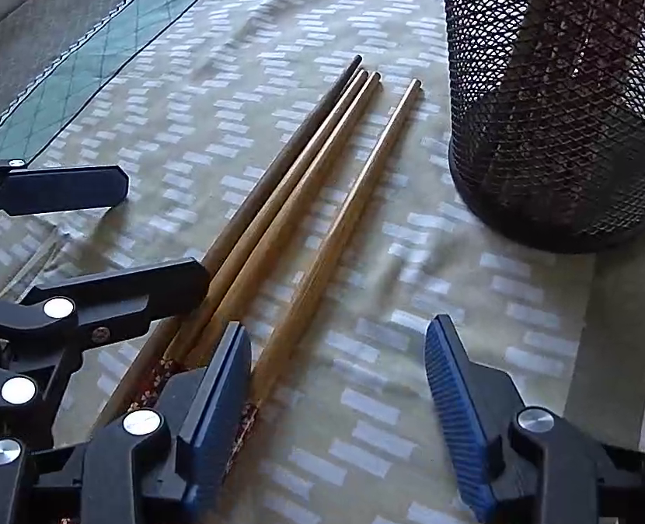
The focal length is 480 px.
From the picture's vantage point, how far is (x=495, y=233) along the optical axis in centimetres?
14.5

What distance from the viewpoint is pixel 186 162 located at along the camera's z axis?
19.8 cm

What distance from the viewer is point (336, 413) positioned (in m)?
0.125

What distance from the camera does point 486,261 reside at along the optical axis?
0.140 m

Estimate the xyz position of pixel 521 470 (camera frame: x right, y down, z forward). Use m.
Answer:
(0.034, 0.037, 0.073)

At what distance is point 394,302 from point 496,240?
0.038m

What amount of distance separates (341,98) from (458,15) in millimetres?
95

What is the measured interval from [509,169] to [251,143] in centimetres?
11.1

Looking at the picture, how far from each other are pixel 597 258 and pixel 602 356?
1.31 inches

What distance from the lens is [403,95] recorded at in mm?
187

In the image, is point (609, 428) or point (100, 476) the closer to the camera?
point (100, 476)

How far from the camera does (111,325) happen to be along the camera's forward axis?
116mm

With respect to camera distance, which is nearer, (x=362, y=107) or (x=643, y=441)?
(x=643, y=441)

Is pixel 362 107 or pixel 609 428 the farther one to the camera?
pixel 362 107

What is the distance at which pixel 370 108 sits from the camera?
191 millimetres

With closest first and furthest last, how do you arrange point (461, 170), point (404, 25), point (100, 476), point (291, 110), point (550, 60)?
point (100, 476), point (550, 60), point (461, 170), point (291, 110), point (404, 25)

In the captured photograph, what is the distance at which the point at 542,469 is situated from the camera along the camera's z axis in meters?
0.068

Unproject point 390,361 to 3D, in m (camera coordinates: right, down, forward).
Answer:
(0.019, 0.028, 0.130)

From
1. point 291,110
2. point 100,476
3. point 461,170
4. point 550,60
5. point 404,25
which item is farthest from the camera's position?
point 404,25

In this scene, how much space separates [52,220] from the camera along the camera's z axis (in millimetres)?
197

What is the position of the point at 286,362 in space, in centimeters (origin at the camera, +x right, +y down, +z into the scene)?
(-1.0, 2.9, 13.6)

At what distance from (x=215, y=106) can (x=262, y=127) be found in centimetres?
3.4

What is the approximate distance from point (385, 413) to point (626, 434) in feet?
0.214
